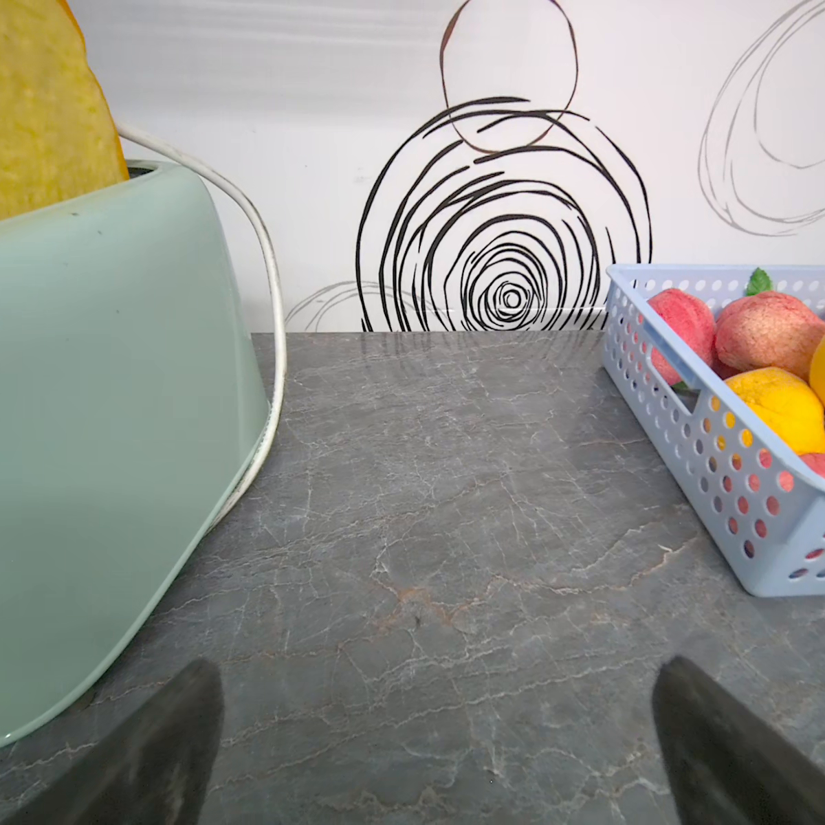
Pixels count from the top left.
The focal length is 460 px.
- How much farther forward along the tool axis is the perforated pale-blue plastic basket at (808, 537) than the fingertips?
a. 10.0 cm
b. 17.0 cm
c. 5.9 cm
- a.
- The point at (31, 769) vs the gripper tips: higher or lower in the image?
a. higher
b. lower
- b.
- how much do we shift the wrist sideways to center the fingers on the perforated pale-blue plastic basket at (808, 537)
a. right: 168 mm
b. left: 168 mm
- a.
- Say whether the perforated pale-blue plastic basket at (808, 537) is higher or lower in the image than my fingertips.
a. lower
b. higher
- b.
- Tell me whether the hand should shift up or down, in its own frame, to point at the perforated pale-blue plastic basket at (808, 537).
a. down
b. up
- a.
